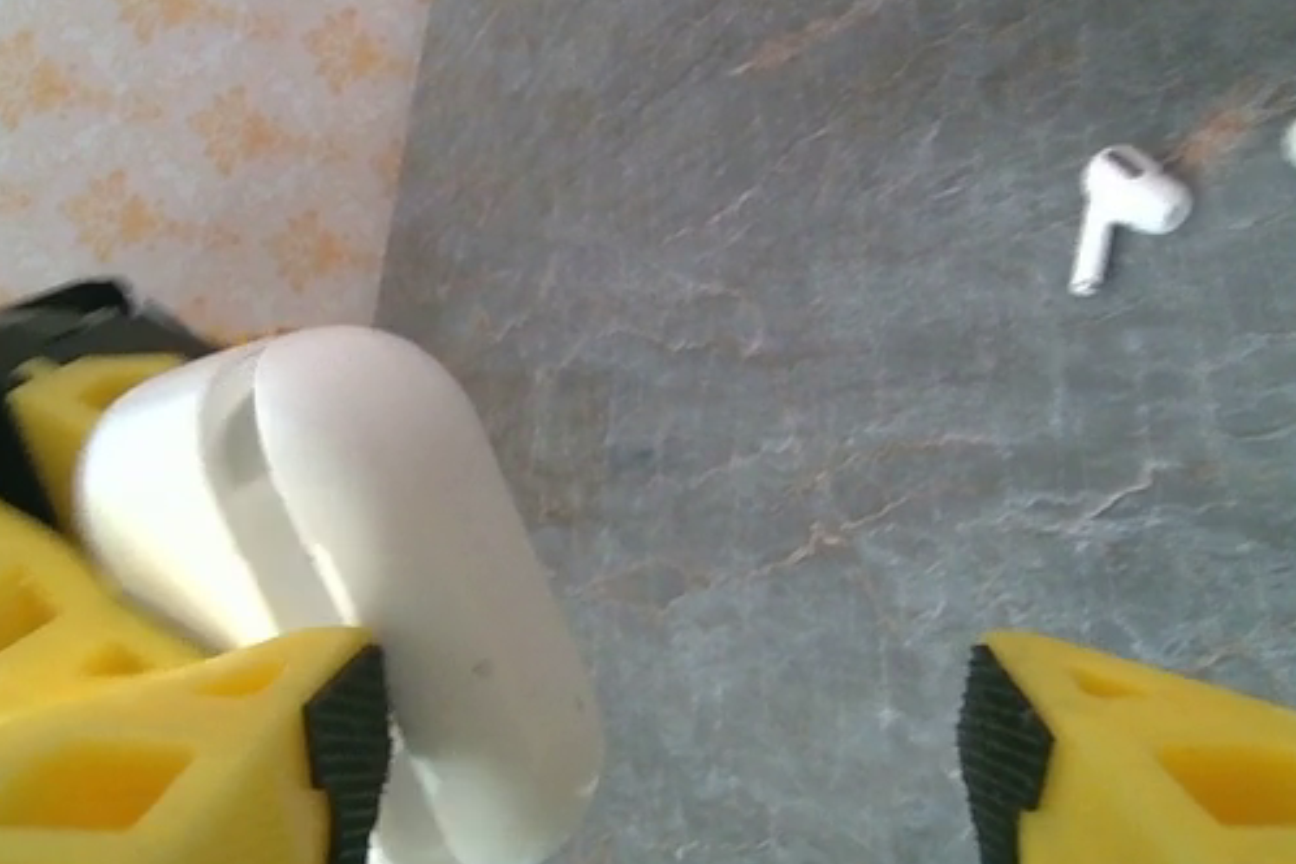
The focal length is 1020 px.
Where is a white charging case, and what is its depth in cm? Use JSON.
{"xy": [303, 480], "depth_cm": 8.7}
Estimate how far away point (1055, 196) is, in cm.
24.8
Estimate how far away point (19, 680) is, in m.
0.09
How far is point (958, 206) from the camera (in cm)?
27.3
